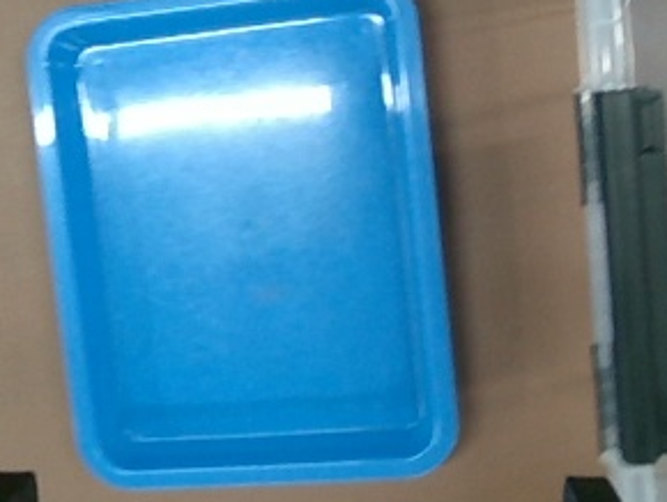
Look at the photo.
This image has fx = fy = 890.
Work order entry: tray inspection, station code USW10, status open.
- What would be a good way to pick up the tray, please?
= Grip it gently by the rim.
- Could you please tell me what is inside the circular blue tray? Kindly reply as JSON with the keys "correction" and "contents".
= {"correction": "The blue tray is rectangular with rounded corners, not circular.", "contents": "nothing visible"}
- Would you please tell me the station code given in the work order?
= The station code is USW10.
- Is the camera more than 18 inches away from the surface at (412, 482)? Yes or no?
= Yes.
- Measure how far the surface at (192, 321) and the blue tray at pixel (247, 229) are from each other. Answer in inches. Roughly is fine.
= 3
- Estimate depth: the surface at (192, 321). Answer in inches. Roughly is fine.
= 25
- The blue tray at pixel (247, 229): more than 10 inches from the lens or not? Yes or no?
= Yes.
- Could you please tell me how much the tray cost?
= Sorry, the photo can't show that.
